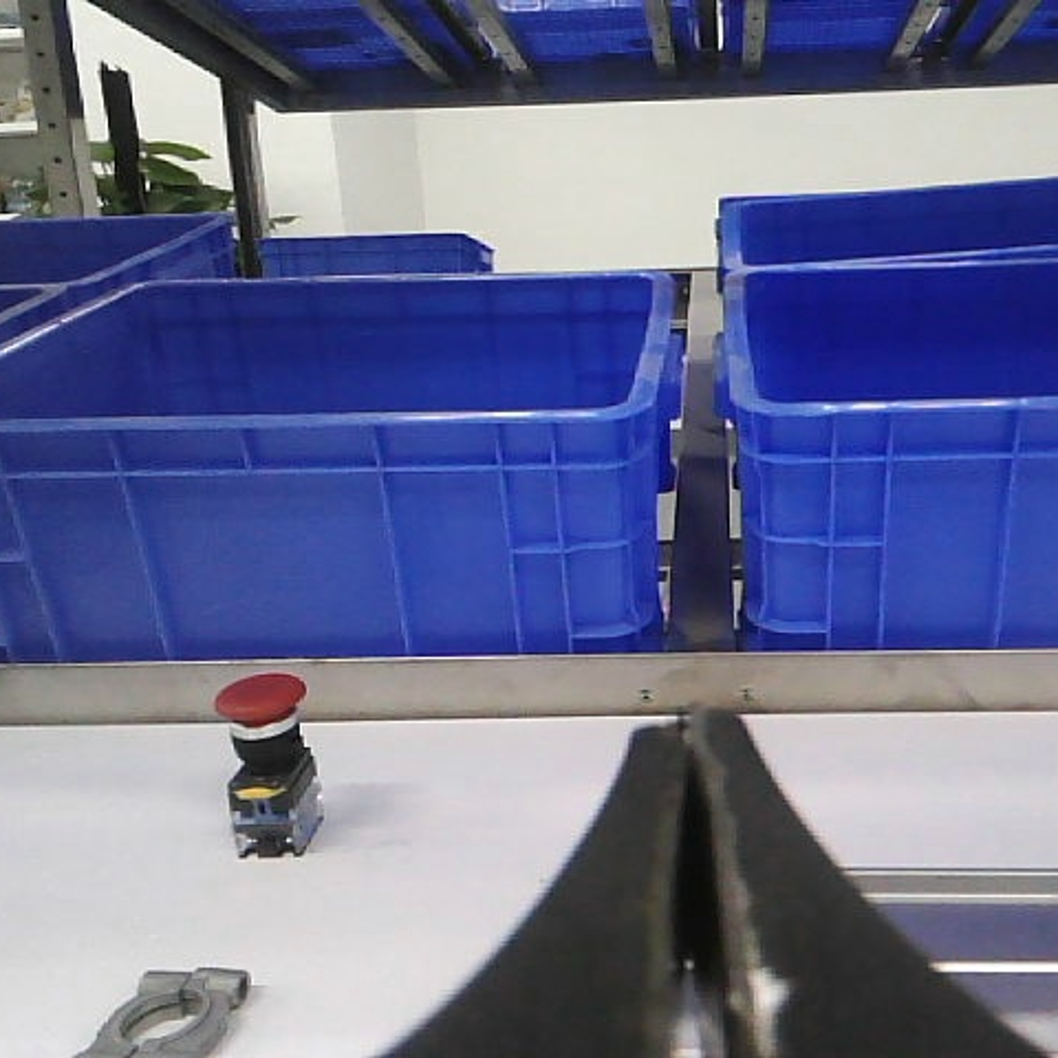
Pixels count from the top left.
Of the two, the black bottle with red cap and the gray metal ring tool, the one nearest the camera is the gray metal ring tool.
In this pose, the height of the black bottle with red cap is 7.5 cm.
